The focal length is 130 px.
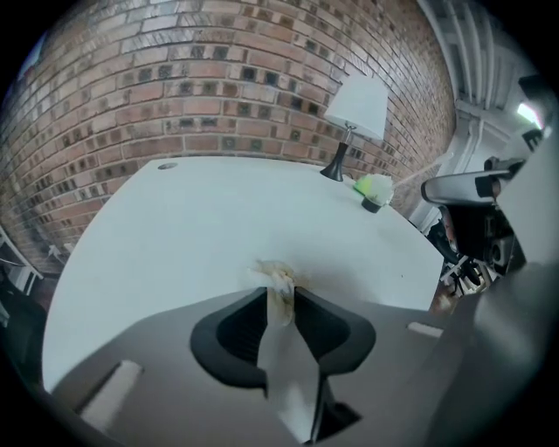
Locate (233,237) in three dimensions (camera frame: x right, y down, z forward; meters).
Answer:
(-0.057, 0.019, 0.161)

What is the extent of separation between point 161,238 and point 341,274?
0.23 m

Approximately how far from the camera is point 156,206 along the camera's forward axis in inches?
6.70

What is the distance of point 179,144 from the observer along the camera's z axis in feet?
1.11

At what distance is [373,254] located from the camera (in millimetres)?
187

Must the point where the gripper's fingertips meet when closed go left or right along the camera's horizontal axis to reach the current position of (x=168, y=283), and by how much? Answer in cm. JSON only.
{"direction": "left", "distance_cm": 11.4}

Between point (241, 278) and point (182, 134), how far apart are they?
1.585ft

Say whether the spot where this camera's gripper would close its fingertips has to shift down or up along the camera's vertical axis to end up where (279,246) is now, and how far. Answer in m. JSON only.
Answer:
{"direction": "up", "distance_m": 0.023}

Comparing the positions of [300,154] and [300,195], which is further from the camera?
[300,154]

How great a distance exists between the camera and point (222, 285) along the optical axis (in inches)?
4.45

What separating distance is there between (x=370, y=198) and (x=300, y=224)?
23.3cm

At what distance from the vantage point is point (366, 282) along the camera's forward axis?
5.66 inches

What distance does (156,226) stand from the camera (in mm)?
142

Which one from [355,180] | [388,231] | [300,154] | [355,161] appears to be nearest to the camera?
[388,231]

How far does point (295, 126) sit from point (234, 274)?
0.55m

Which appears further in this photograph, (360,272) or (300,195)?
(300,195)

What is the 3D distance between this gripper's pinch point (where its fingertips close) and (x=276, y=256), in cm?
4.6

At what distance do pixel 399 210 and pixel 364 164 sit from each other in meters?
1.53

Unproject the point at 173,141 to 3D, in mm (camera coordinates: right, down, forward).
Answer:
(-346, -268, 323)

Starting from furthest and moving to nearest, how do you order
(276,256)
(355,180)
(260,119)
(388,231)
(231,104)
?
1. (355,180)
2. (260,119)
3. (231,104)
4. (388,231)
5. (276,256)

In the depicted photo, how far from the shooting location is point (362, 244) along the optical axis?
19.9cm

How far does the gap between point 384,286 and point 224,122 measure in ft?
1.87

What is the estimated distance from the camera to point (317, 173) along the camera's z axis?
47.2 centimetres

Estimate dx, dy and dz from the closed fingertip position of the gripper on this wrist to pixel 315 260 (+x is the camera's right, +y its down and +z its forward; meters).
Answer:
(0.039, -0.006, 0.049)

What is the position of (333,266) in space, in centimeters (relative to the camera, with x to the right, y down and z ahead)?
(6.9, 5.6, 15.5)

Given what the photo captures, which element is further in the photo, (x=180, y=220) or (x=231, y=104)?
(x=231, y=104)

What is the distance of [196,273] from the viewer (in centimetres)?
11.4
